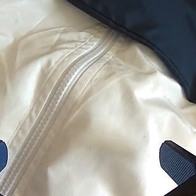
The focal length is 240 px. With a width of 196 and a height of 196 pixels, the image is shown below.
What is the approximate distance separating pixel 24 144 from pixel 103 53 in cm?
10.1

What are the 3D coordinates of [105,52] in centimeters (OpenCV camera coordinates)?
(0.7, -3.9, 20.8)

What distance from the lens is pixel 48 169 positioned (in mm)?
156

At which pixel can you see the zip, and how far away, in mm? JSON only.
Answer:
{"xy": [60, 89], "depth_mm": 175}

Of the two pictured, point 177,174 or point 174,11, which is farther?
point 174,11

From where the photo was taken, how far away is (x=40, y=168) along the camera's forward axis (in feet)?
0.52

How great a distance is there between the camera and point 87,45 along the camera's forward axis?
0.21 metres

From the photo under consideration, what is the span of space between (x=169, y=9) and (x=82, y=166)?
17.3 centimetres

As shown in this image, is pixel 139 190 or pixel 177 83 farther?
pixel 177 83

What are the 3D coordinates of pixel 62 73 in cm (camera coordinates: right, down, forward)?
(-2.6, -1.9, 18.0)

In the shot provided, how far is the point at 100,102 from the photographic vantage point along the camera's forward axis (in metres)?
0.17

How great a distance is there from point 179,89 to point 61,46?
0.11 metres

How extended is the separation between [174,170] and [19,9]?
0.20m

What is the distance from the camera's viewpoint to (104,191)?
0.15m

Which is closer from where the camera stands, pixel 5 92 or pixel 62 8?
pixel 5 92

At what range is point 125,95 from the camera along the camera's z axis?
185mm

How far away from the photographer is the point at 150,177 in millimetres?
168

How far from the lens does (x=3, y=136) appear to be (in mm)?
161
